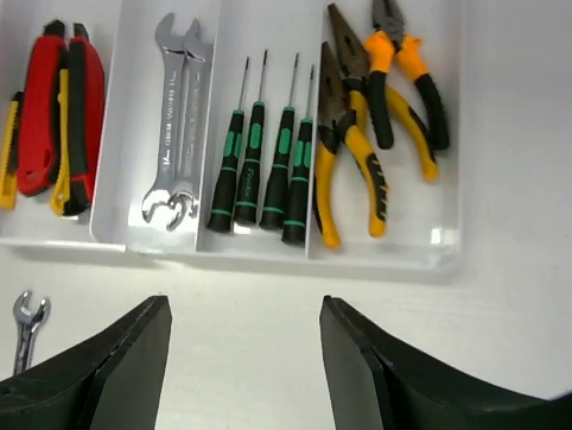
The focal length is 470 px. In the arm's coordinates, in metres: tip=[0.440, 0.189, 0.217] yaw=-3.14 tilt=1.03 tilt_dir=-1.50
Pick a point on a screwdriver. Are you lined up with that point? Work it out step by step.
Screwdriver: pixel (272, 220)
Where the gripper would land if lowered straight down: (281, 314)
Offset right in the image ≈ -0.005 m
Offset up in the image ≈ 0.069 m
Image right, in the arm's axes = (cos(yaw), sin(yaw)) = (cos(-3.14), sin(-3.14)) = (-1.000, -0.002)
Image up, in the arm's axes = (-sin(yaw), cos(yaw)) = (0.002, -1.000)
Move = offset right · image right + offset up · image up = -0.005 · (-1.000, -0.002) + 0.069 · (0.002, -1.000) = (0.005, -0.069) m
Target = tip + move = (0.440, 0.189) + (0.005, -0.069) = (0.445, 0.120) m
Length of the move = √(0.005² + (-0.069)²) = 0.069 m
Lined up (within 0.02 m)? 0.069 ≥ 0.02, so no
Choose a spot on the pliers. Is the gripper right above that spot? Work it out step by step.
Pliers: pixel (387, 44)
Where the gripper would land if lowered straight down: (281, 314)
Offset right in the image ≈ 0.085 m
Offset up in the image ≈ 0.200 m
Image right, in the arm's axes = (cos(yaw), sin(yaw)) = (cos(-3.14), sin(-3.14)) = (-1.000, -0.002)
Image up, in the arm's axes = (-sin(yaw), cos(yaw)) = (0.002, -1.000)
Move = offset right · image right + offset up · image up = 0.085 · (-1.000, -0.002) + 0.200 · (0.002, -1.000) = (-0.085, -0.200) m
Target = tip + move = (0.440, 0.189) + (-0.085, -0.200) = (0.355, -0.011) m
Length of the move = √((-0.085)² + (-0.200)²) = 0.217 m
Lined up (within 0.02 m)? 0.217 ≥ 0.02, so no
